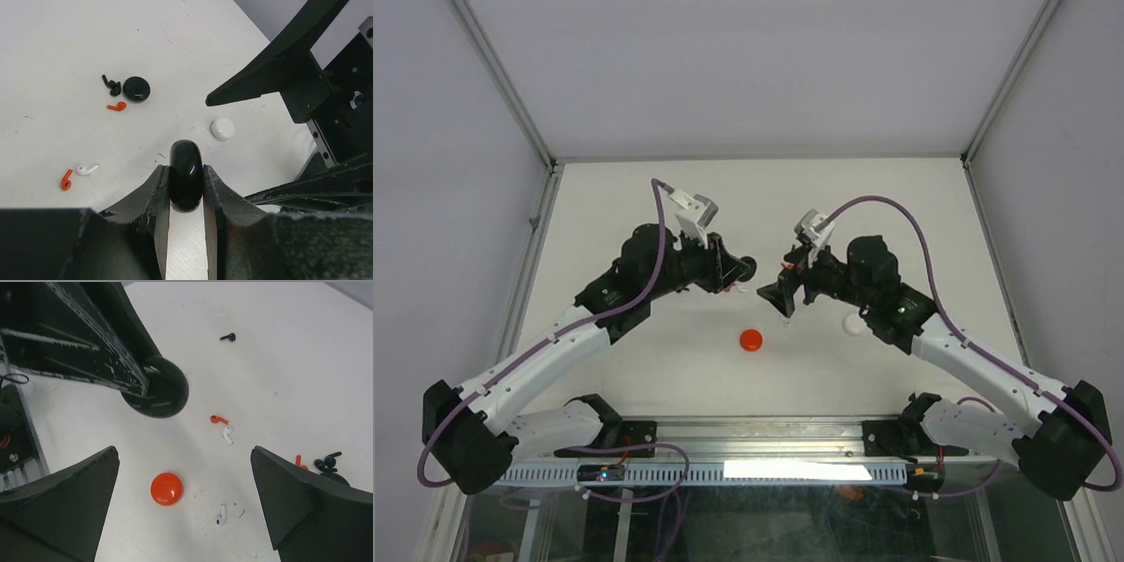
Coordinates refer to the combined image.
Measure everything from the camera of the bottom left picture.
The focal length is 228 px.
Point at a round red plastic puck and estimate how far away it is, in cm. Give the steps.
Pixel: (167, 488)
Opposite edges: (150, 489), (183, 489)
Apparent size = 183 - 150 = 33 px
True size ≈ 5.0 cm
Distance = focal length × true size / apparent size = 228 × 5.0 / 33 = 34.5 cm
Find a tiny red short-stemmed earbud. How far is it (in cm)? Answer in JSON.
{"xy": [218, 419], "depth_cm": 39.3}
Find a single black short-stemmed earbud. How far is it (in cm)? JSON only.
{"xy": [228, 338], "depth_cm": 47.4}
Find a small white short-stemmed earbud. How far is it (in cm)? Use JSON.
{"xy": [222, 516], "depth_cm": 32.9}
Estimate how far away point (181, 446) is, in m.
0.385
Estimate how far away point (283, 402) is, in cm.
39.9
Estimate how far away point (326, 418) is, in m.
0.376
